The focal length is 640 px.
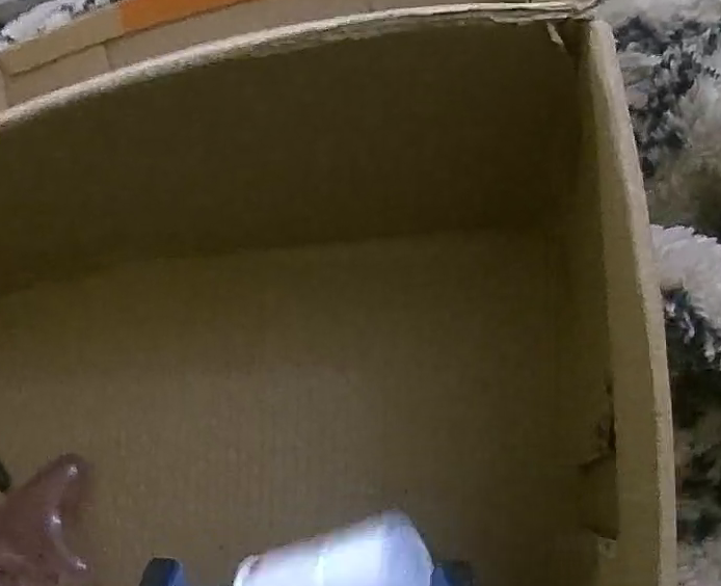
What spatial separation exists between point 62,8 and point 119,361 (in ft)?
0.924

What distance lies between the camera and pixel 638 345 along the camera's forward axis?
97 mm

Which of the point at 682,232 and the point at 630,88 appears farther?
the point at 630,88

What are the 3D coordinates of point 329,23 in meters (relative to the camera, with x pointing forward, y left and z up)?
(0.124, 0.005, 0.056)

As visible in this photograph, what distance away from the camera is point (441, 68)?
13.2 cm

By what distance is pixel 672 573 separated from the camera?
0.081 m

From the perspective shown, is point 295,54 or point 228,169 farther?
point 228,169

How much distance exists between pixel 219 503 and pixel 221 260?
0.088m

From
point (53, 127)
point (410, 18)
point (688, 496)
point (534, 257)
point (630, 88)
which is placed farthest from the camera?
point (630, 88)

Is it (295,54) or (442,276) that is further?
(442,276)

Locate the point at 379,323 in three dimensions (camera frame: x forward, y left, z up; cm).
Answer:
(20.9, -0.6, -1.0)

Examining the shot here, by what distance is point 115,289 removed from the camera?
9.40 inches

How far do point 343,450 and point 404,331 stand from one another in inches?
1.69

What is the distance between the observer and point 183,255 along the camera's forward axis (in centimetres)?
23.0

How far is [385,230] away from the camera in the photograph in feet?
0.694

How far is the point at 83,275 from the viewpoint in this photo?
24.2 cm

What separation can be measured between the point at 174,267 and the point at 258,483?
8.8 cm

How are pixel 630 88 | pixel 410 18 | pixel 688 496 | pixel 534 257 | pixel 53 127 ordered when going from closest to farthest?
pixel 410 18, pixel 53 127, pixel 688 496, pixel 534 257, pixel 630 88

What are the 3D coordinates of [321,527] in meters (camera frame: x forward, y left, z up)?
(0.191, 0.012, -0.073)

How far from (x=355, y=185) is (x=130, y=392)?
0.374 feet

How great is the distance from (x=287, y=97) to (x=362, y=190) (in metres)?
0.049

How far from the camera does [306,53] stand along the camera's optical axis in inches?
5.05

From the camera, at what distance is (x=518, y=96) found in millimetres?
138
